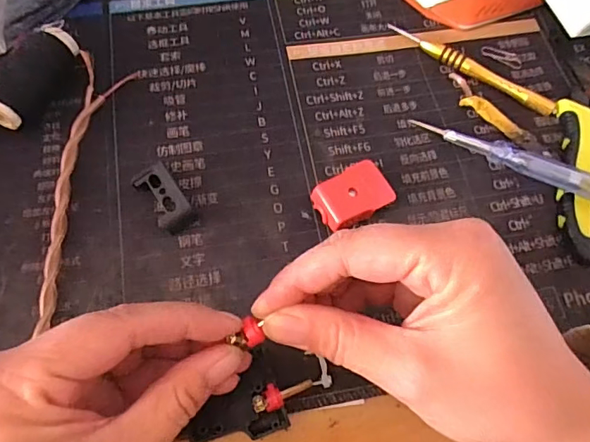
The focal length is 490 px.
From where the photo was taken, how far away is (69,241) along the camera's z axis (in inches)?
10.33

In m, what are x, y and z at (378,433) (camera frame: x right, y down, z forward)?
(0.040, 0.103, 0.236)

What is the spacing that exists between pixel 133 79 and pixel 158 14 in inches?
2.24

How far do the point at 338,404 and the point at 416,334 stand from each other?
0.081 m

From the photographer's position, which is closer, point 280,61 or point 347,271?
point 347,271

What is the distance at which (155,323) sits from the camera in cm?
17.5

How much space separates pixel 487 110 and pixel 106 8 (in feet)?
0.837

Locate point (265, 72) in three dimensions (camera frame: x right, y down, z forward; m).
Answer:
(-0.019, -0.094, 0.309)

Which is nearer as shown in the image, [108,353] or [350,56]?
[108,353]

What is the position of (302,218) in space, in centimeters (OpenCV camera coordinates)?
(0.4, -0.1, 27.1)

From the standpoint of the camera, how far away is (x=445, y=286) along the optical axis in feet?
0.554

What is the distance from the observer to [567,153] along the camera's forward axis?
0.927ft

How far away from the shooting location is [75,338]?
162 millimetres

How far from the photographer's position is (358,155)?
28.9cm

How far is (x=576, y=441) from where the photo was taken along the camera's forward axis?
0.559ft

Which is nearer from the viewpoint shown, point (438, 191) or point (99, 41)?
point (438, 191)

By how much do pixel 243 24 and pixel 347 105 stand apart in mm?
92

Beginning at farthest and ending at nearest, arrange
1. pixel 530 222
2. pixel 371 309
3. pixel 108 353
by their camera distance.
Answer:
1. pixel 530 222
2. pixel 371 309
3. pixel 108 353

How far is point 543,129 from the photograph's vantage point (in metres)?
0.298

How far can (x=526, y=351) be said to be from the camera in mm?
165

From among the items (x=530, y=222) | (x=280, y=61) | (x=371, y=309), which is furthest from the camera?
(x=280, y=61)

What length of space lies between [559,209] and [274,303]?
179 mm

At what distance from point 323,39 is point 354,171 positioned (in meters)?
0.105
